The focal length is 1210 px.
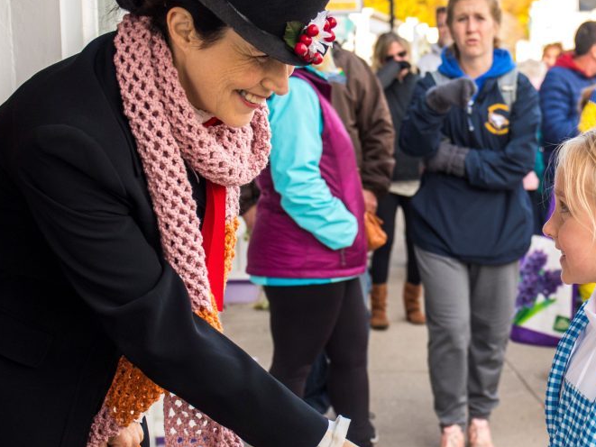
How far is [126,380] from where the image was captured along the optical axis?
230cm

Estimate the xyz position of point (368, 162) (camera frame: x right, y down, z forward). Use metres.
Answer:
(0.40, -0.35, 6.92)

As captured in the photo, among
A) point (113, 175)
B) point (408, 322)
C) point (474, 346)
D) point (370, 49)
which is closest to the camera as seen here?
point (113, 175)

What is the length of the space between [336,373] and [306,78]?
1.21 metres

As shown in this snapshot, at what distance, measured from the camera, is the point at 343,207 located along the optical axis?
15.4 ft

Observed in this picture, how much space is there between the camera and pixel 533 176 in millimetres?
6800

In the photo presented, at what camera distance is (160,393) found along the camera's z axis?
7.70ft

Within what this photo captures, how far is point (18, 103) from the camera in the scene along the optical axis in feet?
6.95

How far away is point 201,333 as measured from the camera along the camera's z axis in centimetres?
203

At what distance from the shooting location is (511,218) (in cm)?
544

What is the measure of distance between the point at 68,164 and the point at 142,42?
1.01 ft

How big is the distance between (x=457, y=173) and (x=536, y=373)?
2212mm

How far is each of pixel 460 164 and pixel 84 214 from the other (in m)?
3.56

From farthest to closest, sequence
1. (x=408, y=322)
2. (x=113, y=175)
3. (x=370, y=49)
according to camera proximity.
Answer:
(x=370, y=49), (x=408, y=322), (x=113, y=175)

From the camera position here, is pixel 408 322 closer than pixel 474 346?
No

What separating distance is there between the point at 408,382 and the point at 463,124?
6.46 ft

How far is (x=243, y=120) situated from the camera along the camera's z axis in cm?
226

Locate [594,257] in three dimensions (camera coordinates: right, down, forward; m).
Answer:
(0.56, 0.06, 2.24)

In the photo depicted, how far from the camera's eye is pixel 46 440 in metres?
2.17

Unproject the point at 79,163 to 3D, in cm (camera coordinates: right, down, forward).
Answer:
(-35, -10, 200)

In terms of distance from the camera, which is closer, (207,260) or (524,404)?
(207,260)

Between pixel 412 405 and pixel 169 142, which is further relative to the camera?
pixel 412 405

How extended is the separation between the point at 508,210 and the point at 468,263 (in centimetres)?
31
